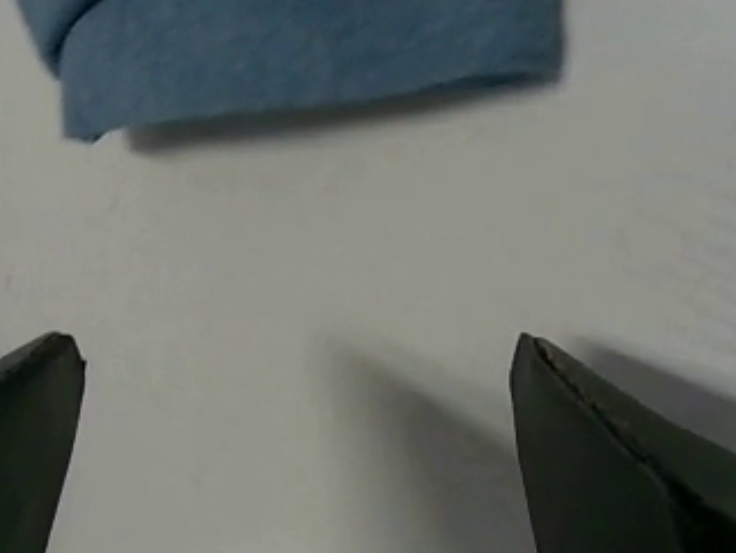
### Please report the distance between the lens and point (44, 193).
0.294 m

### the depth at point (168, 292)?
0.248 m

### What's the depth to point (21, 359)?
0.128 m

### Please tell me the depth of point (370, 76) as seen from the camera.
0.177 m

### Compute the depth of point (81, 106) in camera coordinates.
0.223 m

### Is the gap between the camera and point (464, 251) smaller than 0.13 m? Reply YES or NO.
NO

